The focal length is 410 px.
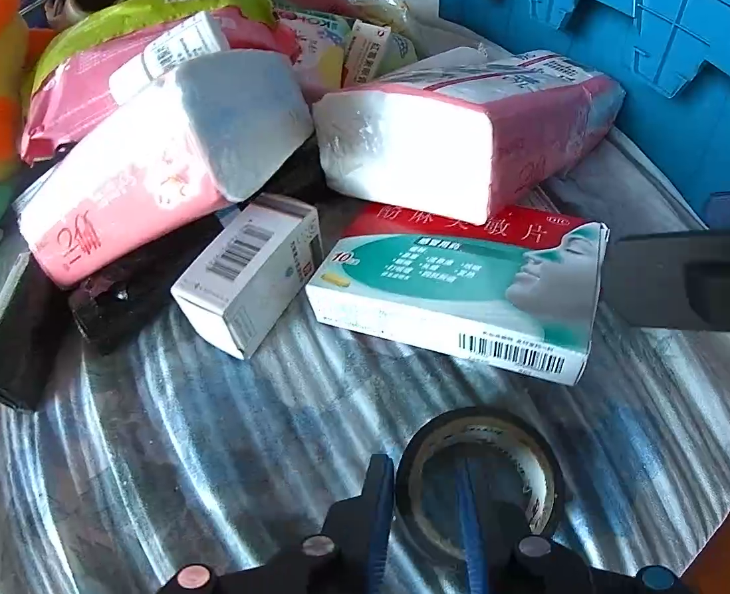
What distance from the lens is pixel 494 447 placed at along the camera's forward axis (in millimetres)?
129

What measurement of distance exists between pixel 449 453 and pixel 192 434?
0.312ft

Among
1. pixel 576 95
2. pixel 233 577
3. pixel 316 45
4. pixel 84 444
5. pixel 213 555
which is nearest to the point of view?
pixel 233 577

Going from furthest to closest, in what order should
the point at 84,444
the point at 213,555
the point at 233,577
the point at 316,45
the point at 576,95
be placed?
1. the point at 316,45
2. the point at 576,95
3. the point at 84,444
4. the point at 213,555
5. the point at 233,577

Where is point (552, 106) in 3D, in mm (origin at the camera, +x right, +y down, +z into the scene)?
(79, -89, 155)

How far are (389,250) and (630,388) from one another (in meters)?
0.12

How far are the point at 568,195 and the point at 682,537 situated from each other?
19.2 centimetres

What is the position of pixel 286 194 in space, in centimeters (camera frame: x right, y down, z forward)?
(-3.8, -4.9, 18.9)

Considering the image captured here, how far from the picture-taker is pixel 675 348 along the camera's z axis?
6.29 inches

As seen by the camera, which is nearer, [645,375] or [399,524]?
[399,524]

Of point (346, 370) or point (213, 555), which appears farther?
point (346, 370)

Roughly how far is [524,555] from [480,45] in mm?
467

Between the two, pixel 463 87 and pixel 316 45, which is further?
pixel 316 45

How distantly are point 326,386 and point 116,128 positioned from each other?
0.12 m

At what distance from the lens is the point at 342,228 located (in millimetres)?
200

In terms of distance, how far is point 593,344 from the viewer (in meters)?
0.16

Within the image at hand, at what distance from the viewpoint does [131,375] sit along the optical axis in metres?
0.15

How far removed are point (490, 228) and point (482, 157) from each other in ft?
0.12

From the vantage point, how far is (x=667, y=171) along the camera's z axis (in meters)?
0.25

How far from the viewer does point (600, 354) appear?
0.521 feet

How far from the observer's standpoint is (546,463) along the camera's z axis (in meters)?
0.11

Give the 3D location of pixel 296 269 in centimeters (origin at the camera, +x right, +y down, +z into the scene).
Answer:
(-2.9, -1.2, 17.0)

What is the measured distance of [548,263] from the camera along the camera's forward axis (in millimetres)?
141
